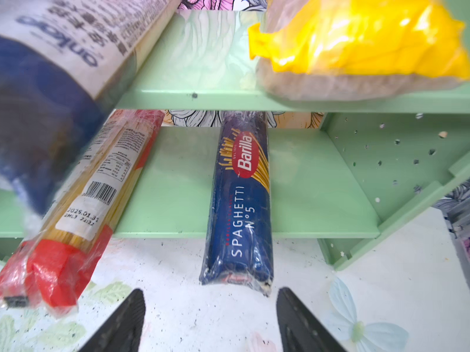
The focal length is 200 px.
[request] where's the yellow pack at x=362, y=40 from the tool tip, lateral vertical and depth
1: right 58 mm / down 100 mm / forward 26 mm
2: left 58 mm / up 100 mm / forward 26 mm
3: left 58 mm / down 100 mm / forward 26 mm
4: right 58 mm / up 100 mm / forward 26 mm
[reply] 4
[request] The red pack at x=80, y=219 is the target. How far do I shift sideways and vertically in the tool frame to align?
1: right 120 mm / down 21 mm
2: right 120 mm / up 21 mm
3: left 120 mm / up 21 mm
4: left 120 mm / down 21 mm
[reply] 4
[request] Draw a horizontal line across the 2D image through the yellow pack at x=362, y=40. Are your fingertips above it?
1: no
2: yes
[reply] 1
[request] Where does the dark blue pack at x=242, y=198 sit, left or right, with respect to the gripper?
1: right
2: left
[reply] 1
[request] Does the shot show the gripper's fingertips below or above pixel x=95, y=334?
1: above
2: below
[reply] 1
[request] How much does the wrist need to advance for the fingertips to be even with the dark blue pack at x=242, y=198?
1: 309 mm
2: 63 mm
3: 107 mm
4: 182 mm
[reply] 3
